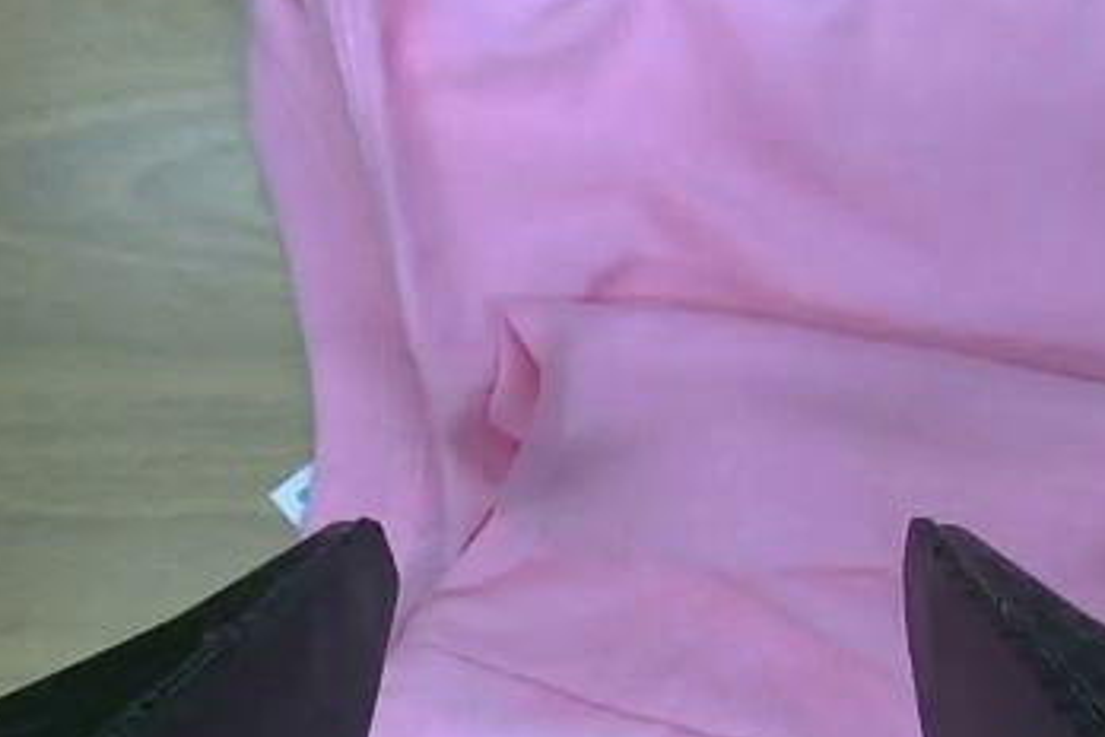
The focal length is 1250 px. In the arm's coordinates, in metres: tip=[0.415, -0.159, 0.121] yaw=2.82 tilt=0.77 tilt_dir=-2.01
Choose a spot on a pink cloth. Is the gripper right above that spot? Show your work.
Pink cloth: at (709, 265)
Where the gripper would land: (612, 428)
Error right in the image ≈ 0.020 m
Error up in the image ≈ 0.032 m
Image right, in the arm's axes = (cos(yaw), sin(yaw)) = (cos(2.82), sin(2.82)) = (-0.949, 0.316)
Image up, in the arm's axes = (-sin(yaw), cos(yaw)) = (-0.316, -0.949)
Move = error right * image right + error up * image up = 0.020 * (-0.949, 0.316) + 0.032 * (-0.316, -0.949) = (-0.029, -0.024) m
Target = tip + move = (0.415, -0.159) + (-0.029, -0.024) = (0.386, -0.183) m
Length of the move = sqrt((-0.029)^2 + (-0.024)^2) = 0.038 m
Lined up (within 0.02 m)? 0.038 >= 0.02, so no
